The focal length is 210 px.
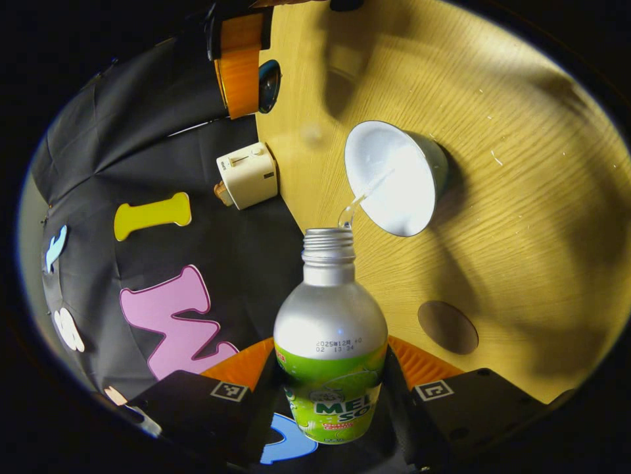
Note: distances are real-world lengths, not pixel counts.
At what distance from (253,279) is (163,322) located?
29.2 cm

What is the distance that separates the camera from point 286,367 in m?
0.088

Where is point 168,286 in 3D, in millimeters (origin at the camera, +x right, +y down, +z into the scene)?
(-397, 147, 449)

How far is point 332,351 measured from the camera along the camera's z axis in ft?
0.256

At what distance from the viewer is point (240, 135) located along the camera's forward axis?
0.603 meters

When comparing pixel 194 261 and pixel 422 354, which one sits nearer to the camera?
pixel 422 354

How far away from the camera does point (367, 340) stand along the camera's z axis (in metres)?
0.082

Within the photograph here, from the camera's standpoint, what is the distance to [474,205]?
0.122 m

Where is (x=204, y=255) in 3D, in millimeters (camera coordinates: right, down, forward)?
(-316, 56, 534)

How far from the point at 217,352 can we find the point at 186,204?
48.6 centimetres

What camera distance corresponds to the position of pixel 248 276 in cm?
52.7

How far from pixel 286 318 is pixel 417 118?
180mm

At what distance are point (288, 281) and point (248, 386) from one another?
1.570 ft

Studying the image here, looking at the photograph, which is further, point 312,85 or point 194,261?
point 194,261

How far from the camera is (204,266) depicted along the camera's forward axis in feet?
1.701

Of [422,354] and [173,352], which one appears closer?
[422,354]

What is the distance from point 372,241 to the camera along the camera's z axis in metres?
0.294
